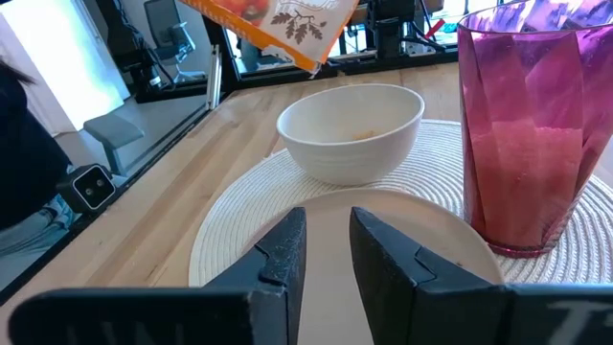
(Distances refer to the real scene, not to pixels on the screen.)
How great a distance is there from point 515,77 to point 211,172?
0.353 m

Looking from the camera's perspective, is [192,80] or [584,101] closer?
[584,101]

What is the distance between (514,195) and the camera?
0.195m

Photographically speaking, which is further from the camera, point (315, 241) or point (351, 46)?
point (351, 46)

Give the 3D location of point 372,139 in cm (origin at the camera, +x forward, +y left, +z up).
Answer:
(25.8, -5.6, 2.8)

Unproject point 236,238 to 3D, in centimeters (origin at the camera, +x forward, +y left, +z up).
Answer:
(29.6, 6.5, -6.2)

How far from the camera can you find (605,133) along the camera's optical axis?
164mm

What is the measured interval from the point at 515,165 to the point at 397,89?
7.22 inches

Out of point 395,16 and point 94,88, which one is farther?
point 94,88

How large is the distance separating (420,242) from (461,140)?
0.175 meters

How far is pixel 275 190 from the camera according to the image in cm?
35.1

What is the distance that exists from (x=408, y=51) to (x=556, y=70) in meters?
0.552

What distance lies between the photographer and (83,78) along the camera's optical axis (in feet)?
10.178

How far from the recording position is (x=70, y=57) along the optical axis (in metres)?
2.984

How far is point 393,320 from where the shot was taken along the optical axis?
0.072m

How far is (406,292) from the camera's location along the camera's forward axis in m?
0.065

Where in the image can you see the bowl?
[359, 136]

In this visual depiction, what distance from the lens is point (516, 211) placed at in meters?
0.201
